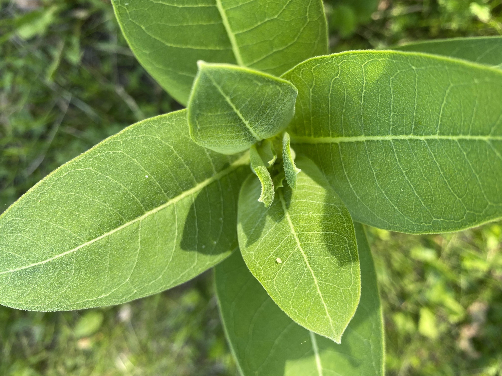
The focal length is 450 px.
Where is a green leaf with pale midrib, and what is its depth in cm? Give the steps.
Location: (302, 250)
Opposite edges: (252, 177), (338, 341)
Span in the image = sqrt((338 - 252)^2 + (341 - 177)^2) = 185 px
Actual span ≈ 6.2 cm
Distance from the camera = focal length * actual span / span in the image = 450 * 6.2 / 185 = 15.1 cm
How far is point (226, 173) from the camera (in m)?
0.185
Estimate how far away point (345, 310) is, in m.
0.142
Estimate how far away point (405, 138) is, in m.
0.147
